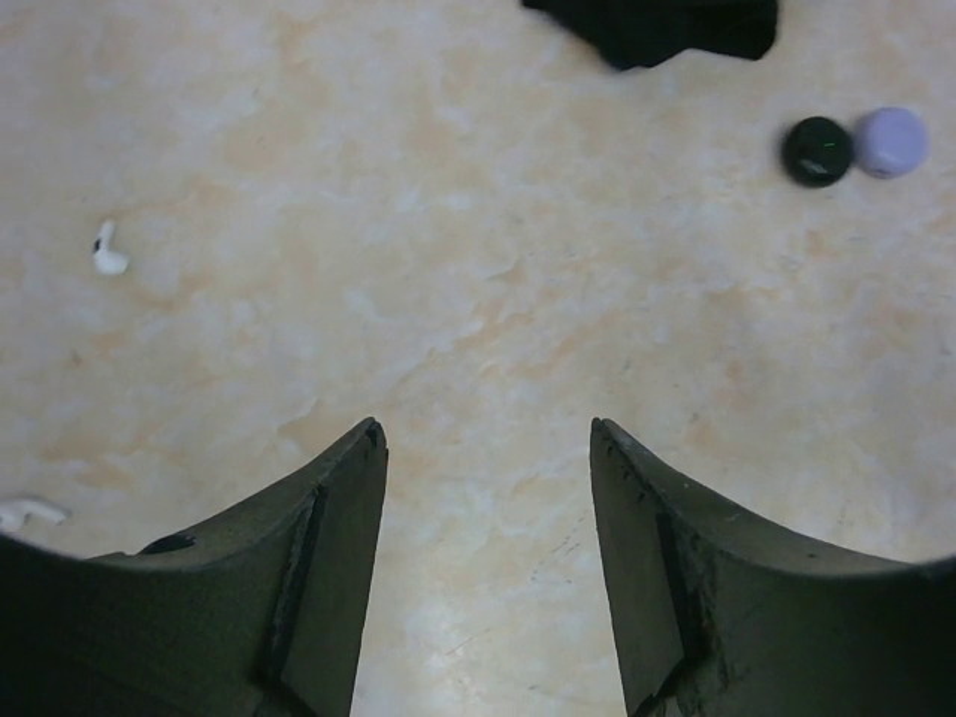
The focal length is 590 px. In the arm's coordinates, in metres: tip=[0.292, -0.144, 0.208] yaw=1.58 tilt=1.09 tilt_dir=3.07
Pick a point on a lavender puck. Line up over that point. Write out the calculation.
Lavender puck: pixel (892, 142)
Going straight down, the gripper lands at: (445, 462)
Error right in the picture ≈ 0.304 m
Error up in the picture ≈ 0.215 m
Picture right, in the arm's axes = (cos(yaw), sin(yaw)) = (cos(1.58), sin(1.58)) = (-0.009, 1.000)
Picture up, in the arm's axes = (-sin(yaw), cos(yaw)) = (-1.000, -0.009)
Move = error right * picture right + error up * picture up = 0.304 * (-0.009, 1.000) + 0.215 * (-1.000, -0.009) = (-0.218, 0.302) m
New position = tip + move = (0.292, -0.144) + (-0.218, 0.302) = (0.074, 0.158) m
Length of the move = sqrt((-0.218)^2 + 0.302^2) = 0.372 m
Lined up before the move (within 0.02 m)? 0.372 >= 0.02, so no
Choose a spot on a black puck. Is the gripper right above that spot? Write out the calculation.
Black puck: pixel (817, 150)
Going straight down, the gripper lands at: (445, 462)
Error right in the picture ≈ 0.246 m
Error up in the picture ≈ 0.205 m
Picture right, in the arm's axes = (cos(yaw), sin(yaw)) = (cos(1.58), sin(1.58)) = (-0.009, 1.000)
Picture up, in the arm's axes = (-sin(yaw), cos(yaw)) = (-1.000, -0.009)
Move = error right * picture right + error up * picture up = 0.246 * (-0.009, 1.000) + 0.205 * (-1.000, -0.009) = (-0.207, 0.244) m
New position = tip + move = (0.292, -0.144) + (-0.207, 0.244) = (0.085, 0.100) m
Length of the move = sqrt((-0.207)^2 + 0.244^2) = 0.320 m
Lined up (within 0.02 m)? 0.320 >= 0.02, so no
